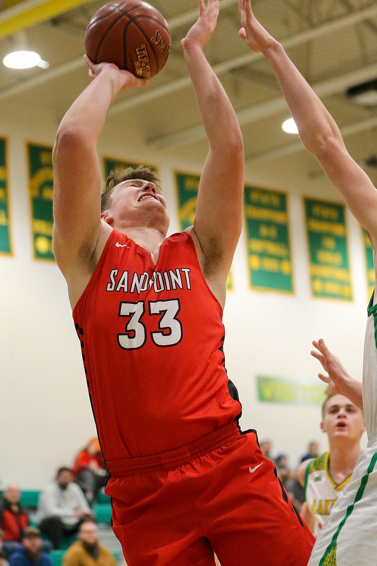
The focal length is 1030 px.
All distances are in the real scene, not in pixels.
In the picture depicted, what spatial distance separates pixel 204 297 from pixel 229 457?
58cm

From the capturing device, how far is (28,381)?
676 inches

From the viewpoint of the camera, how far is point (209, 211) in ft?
12.3

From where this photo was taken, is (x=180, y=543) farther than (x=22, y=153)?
No

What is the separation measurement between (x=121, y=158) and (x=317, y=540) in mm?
16581

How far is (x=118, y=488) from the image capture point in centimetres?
340

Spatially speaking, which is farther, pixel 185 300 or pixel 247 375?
pixel 247 375

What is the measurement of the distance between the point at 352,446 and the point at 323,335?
15.2 metres

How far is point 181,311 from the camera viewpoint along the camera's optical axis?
138 inches

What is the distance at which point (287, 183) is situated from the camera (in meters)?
21.7

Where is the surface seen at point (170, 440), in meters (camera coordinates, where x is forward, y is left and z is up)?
(3.33, 0.06, -0.51)

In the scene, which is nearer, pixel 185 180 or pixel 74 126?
pixel 74 126

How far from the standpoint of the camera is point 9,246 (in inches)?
687

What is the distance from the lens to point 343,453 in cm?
623

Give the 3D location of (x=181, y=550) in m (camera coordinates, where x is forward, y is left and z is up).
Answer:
(3.25, 0.02, -0.85)

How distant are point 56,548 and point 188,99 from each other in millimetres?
9488

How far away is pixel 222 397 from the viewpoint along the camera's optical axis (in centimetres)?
348

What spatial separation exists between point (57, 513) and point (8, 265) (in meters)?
4.62

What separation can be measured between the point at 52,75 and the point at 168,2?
9.50 ft

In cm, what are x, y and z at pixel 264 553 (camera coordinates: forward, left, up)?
(322, -24, -86)

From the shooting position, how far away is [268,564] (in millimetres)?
3218
